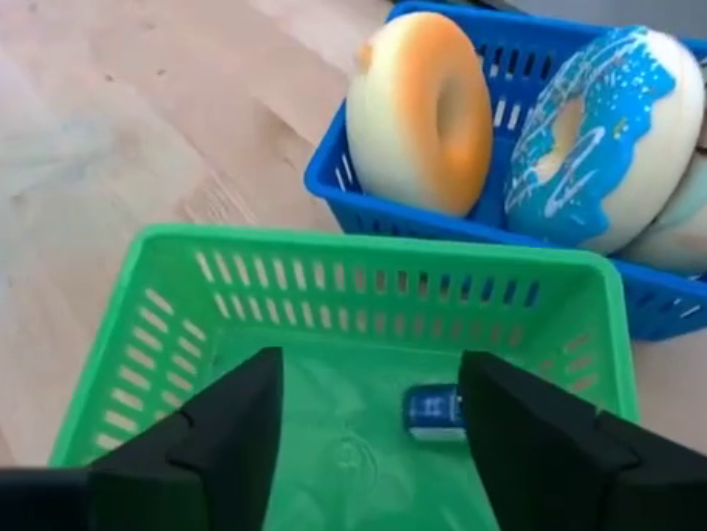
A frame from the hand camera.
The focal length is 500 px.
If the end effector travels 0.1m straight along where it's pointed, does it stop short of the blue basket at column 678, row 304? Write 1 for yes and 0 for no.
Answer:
0
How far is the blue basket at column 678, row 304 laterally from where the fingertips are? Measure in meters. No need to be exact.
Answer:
0.10m to the right
